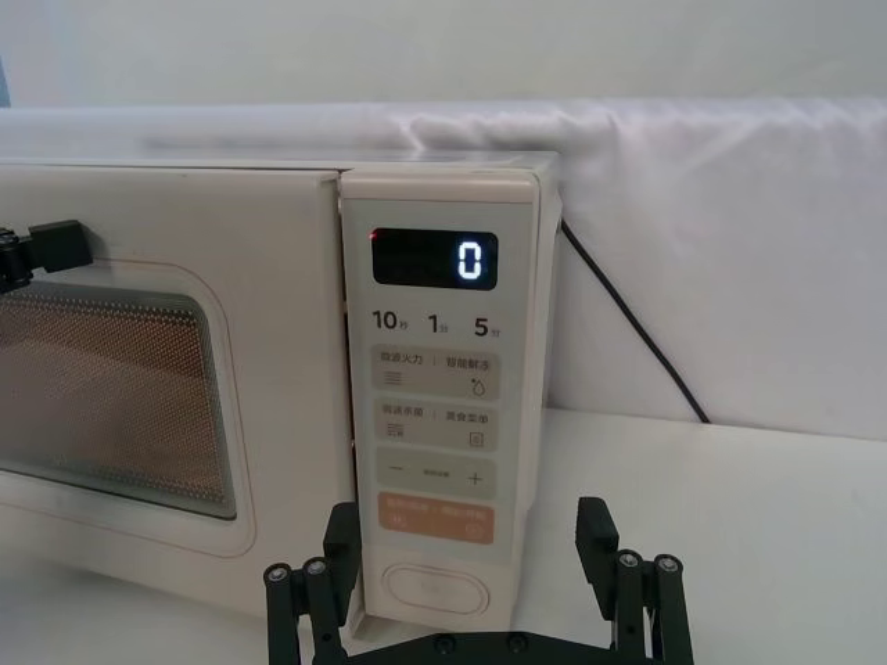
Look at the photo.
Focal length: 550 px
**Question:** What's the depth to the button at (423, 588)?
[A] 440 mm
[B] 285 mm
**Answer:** B

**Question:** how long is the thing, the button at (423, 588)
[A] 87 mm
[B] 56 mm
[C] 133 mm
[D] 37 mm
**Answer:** B

